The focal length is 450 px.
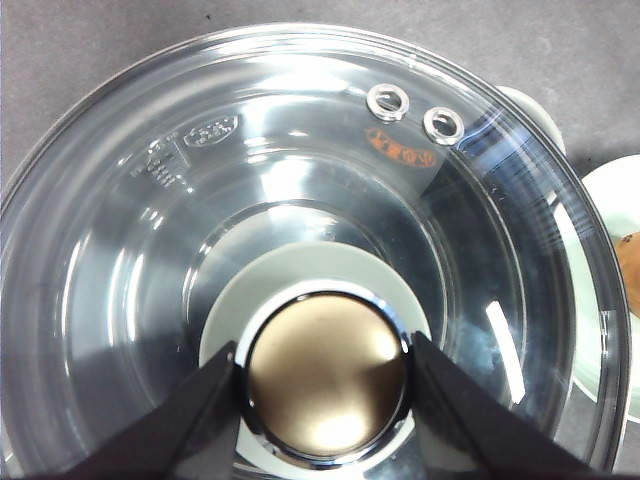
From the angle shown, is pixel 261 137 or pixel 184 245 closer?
pixel 261 137

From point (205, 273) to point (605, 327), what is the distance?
211 millimetres

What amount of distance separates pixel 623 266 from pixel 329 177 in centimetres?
23.7

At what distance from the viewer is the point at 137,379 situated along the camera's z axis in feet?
0.798

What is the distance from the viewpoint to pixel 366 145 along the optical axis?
0.741 ft

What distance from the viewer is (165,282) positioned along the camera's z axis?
26.4 cm

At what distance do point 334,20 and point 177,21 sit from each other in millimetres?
117

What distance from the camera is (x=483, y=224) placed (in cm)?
23.2

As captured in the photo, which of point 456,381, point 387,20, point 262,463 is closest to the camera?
point 262,463

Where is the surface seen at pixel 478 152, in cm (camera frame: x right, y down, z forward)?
(6.6, -3.9, 20.7)

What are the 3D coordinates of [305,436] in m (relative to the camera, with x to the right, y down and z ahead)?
(-0.005, 0.037, 0.086)

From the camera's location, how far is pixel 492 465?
6.5cm

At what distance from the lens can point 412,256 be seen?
0.290m

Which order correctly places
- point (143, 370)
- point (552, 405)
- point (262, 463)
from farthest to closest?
point (143, 370) > point (552, 405) > point (262, 463)

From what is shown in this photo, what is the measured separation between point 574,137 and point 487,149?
21.5 centimetres

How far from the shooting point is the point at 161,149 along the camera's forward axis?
0.204m

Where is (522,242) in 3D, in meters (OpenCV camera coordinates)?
(0.090, 0.001, 0.216)

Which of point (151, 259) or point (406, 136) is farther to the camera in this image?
point (151, 259)

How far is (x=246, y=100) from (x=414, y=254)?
145 millimetres

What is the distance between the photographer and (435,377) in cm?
9.4

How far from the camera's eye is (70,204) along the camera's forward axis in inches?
7.31

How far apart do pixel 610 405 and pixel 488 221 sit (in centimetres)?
9.4

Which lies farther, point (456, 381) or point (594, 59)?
point (594, 59)
